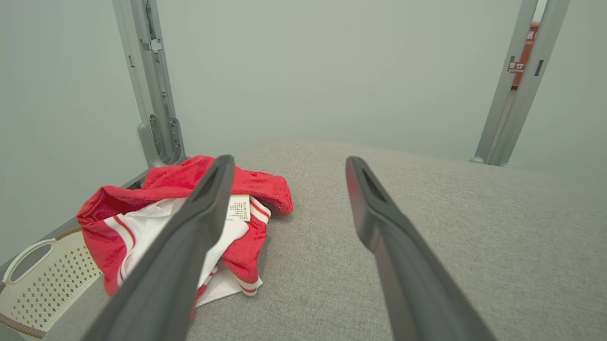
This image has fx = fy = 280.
Prompt: Has the spot at pixel (x=480, y=26) got more than 1200 millimetres of space between it and the camera?
A. No
B. Yes
Response: A.

Prompt: Has the spot at pixel (x=430, y=224) got more than 600 millimetres of space between it and the camera?
A. Yes
B. No
Response: B.

Prompt: Has the spot at pixel (x=289, y=123) got more than 1000 millimetres of space between it and the camera?
A. No
B. Yes
Response: A.

Prompt: Has the spot at pixel (x=497, y=4) got more than 1000 millimetres of space between it and the camera?
A. No
B. Yes
Response: A.

Prompt: Has the spot at pixel (x=143, y=209) got more than 140 millimetres of space between it and the camera?
A. No
B. Yes
Response: B.

Prompt: Has the spot at pixel (x=470, y=231) got more than 740 millimetres of space between it and the camera?
A. Yes
B. No
Response: B.

Prompt: I want to know how far the spot at pixel (x=360, y=110) is from the spot at pixel (x=289, y=123).
A. 418 millimetres
B. 786 millimetres
C. 1477 millimetres
D. 222 millimetres
Response: D.

